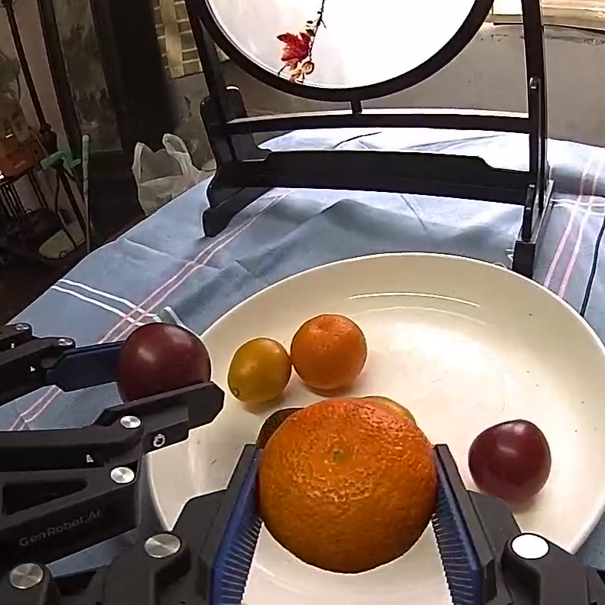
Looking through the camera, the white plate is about 292 mm away.
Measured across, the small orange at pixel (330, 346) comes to 44 mm.
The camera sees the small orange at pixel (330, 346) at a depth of 264 mm.
